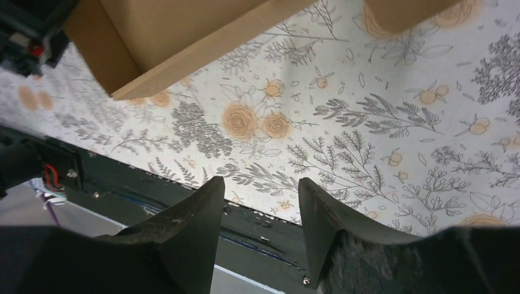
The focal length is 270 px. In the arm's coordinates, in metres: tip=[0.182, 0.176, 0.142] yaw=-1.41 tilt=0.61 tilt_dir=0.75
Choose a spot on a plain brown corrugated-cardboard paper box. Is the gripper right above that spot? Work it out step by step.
Plain brown corrugated-cardboard paper box: at (145, 41)
Spot straight below the gripper: (310, 121)
Gap right in the picture ≈ -0.166 m
Gap up in the picture ≈ 0.077 m
Picture right, in the arm's axes = (cos(yaw), sin(yaw)) = (cos(-1.41), sin(-1.41)) = (0.160, -0.987)
Picture up, in the arm's axes = (-sin(yaw), cos(yaw)) = (0.987, 0.160)
Move = gap right * picture right + gap up * picture up = -0.166 * (0.160, -0.987) + 0.077 * (0.987, 0.160) = (0.049, 0.176) m
Target = tip + move = (0.182, 0.176) + (0.049, 0.176) = (0.231, 0.352) m
Length of the move = sqrt(0.049^2 + 0.176^2) = 0.183 m
Lined up (within 0.02 m)? 0.183 >= 0.02, so no
